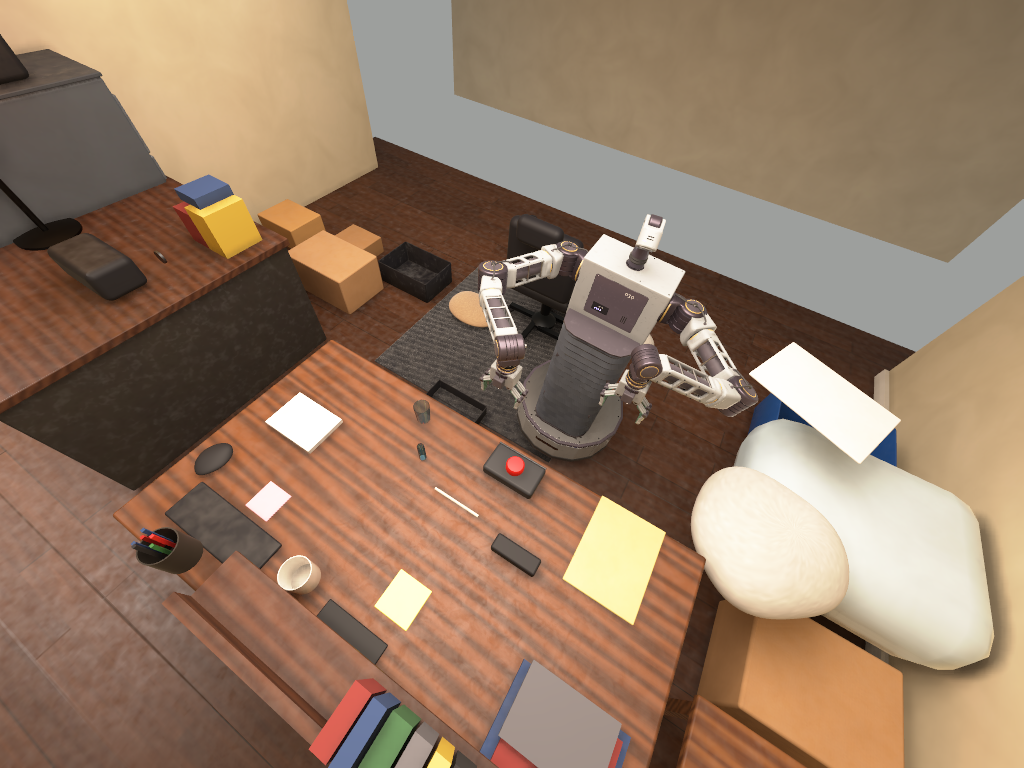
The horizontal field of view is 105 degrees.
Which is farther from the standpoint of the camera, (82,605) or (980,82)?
(980,82)

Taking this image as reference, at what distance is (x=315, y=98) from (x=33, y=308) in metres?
2.571

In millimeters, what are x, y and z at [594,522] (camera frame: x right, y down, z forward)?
(282, 473, 1340)

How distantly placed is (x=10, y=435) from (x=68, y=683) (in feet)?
4.684

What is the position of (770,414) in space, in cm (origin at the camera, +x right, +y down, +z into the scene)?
(152.6, 18.0, 231.9)

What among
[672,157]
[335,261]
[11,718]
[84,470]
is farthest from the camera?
[672,157]

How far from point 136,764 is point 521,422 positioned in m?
2.034

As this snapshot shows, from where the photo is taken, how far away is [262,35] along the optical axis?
269.6cm

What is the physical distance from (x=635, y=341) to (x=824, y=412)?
0.778 m

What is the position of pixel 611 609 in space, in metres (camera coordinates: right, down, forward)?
(0.301, 0.683, 1.190)

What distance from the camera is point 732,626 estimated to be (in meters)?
1.698

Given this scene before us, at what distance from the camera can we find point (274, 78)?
288.0 cm

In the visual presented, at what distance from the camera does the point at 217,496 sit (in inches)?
50.51

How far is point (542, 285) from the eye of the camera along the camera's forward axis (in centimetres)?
228.9

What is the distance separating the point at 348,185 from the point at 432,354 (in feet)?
7.682

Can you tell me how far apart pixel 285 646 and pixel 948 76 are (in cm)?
553.7

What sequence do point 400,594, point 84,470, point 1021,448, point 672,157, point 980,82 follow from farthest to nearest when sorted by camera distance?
1. point 672,157
2. point 980,82
3. point 84,470
4. point 1021,448
5. point 400,594

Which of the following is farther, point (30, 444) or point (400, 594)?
point (30, 444)

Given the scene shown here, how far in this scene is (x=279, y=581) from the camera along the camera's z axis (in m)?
1.090

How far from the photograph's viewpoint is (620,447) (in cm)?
238.0

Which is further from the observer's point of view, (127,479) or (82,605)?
(127,479)

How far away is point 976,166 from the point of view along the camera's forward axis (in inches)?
132.98

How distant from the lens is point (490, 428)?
2.370 meters
